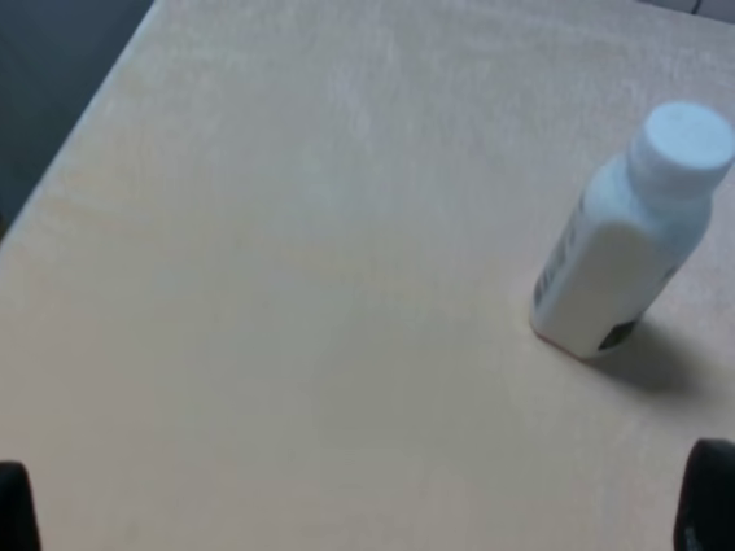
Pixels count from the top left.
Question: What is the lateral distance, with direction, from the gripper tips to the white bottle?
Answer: Probably 5.2 inches to the right.

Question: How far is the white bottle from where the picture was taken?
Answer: It's 14.0 inches away.

